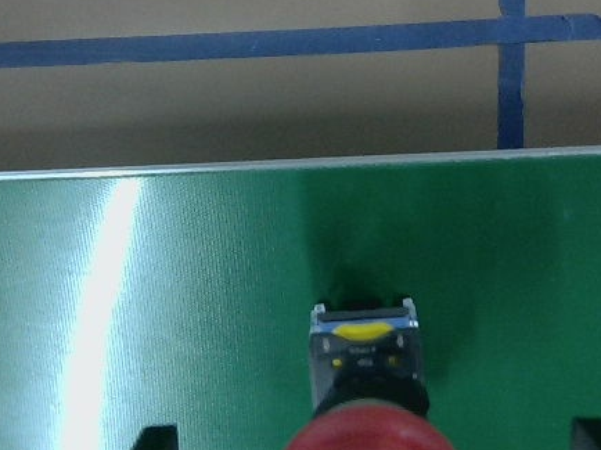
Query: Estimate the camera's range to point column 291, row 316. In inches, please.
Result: 7.8 in
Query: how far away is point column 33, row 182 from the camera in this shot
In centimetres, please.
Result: 19.9 cm
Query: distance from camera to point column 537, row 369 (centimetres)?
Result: 19.3 cm
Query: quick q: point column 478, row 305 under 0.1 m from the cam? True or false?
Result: false
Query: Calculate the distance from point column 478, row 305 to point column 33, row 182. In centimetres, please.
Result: 14.0 cm
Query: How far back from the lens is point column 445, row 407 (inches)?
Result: 7.8 in
